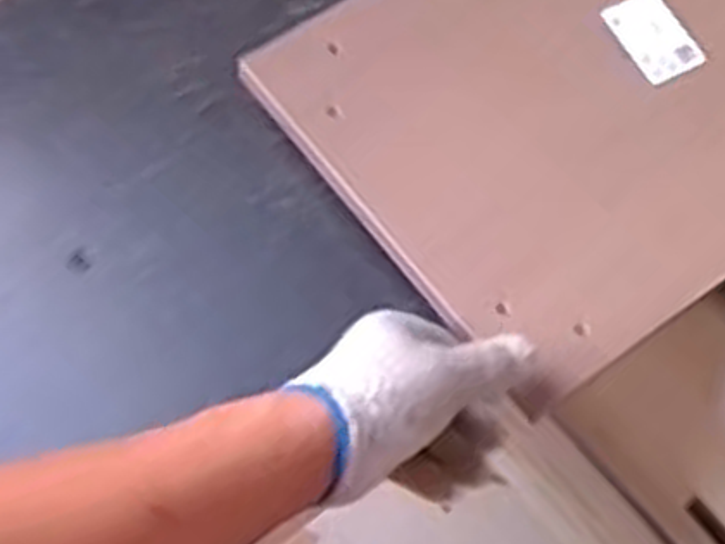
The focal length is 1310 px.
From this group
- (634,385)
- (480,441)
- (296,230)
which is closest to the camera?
(480,441)

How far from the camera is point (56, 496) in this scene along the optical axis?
1.749ft

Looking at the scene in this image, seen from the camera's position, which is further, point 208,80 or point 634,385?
point 634,385

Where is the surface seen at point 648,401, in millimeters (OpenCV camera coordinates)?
(214, 97, 980)

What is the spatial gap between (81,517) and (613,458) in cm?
56.0

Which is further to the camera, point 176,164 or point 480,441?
point 176,164

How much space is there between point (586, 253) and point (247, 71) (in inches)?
9.05

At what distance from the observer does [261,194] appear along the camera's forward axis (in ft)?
2.658

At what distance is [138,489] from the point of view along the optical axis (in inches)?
22.04

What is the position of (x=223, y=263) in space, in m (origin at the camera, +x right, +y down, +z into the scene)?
(-0.083, -0.005, 0.787)

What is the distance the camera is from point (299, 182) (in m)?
0.815

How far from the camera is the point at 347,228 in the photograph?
0.793 metres

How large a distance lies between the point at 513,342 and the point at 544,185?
132mm

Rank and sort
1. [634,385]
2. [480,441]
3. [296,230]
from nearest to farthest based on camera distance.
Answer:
[480,441], [296,230], [634,385]

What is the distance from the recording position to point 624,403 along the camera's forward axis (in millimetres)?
991

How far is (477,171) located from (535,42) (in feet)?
0.320

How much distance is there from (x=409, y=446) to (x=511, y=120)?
0.793ft

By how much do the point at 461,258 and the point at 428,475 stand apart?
130 millimetres

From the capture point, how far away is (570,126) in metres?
0.797

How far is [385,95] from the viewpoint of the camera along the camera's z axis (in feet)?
2.607

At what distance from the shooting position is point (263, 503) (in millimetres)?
600

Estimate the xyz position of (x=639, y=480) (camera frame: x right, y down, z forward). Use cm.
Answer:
(21.2, 16.0, 99.8)

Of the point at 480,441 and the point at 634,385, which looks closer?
the point at 480,441
